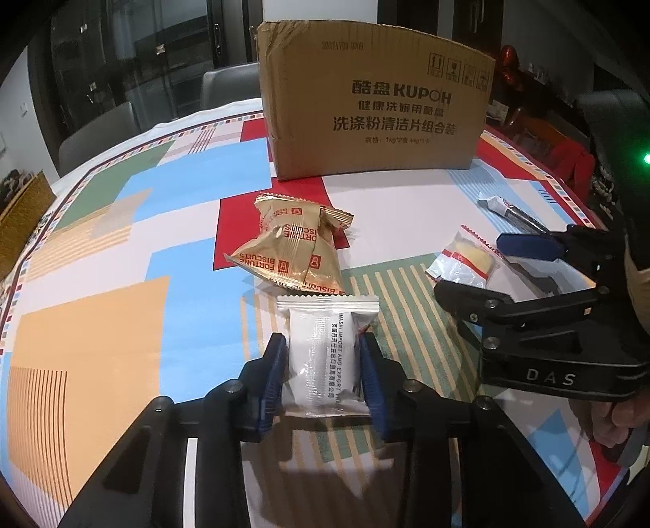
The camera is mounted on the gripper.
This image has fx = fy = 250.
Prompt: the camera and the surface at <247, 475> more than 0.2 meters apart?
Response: no

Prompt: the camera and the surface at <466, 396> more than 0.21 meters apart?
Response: no

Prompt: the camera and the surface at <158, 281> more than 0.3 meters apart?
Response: no

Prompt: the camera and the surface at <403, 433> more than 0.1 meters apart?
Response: no

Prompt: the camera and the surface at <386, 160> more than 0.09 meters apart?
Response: yes

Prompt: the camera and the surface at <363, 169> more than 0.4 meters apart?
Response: no

